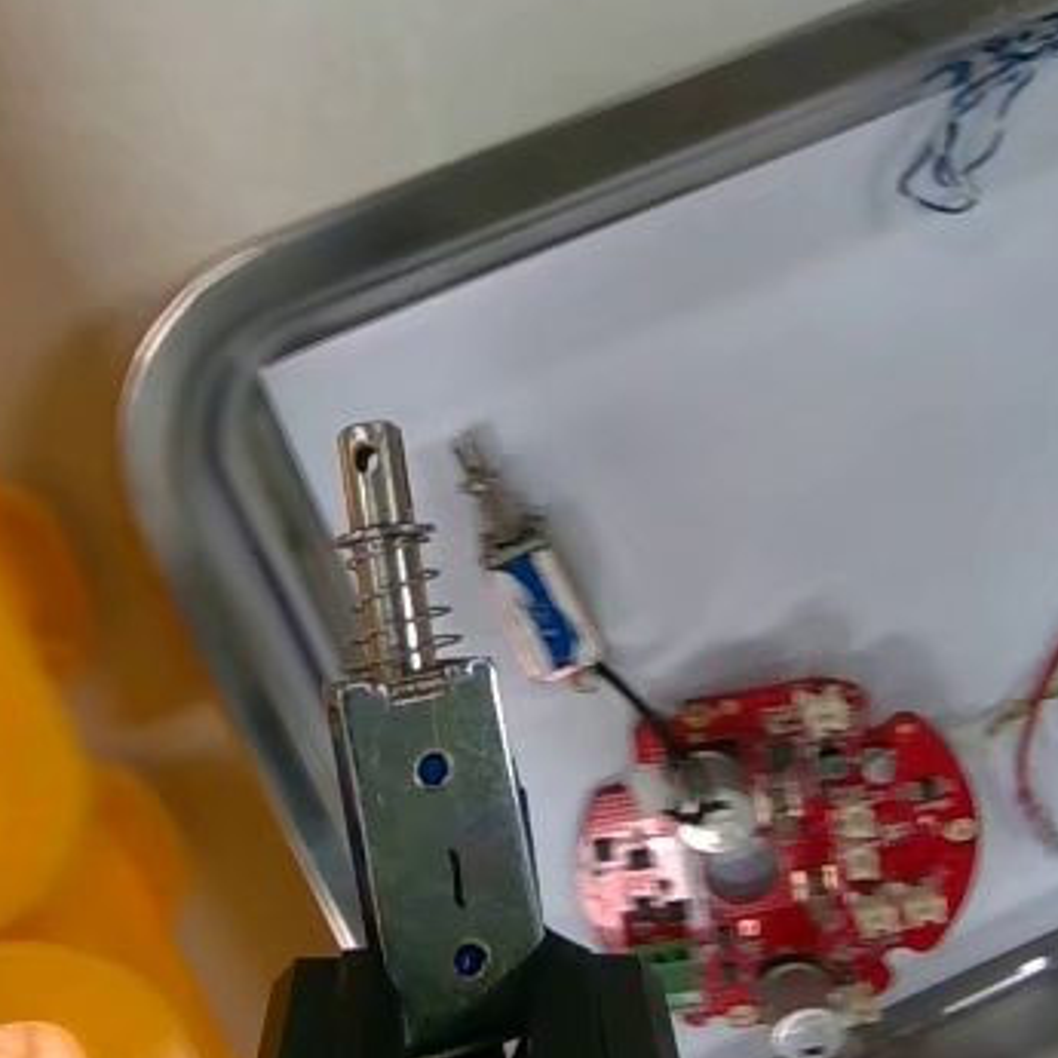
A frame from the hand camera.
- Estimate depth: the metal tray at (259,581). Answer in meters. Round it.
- 0.22 m
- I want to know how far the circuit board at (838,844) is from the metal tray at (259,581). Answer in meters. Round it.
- 0.14 m
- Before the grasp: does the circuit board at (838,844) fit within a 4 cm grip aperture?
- no
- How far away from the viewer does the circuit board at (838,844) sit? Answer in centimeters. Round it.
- 27 cm
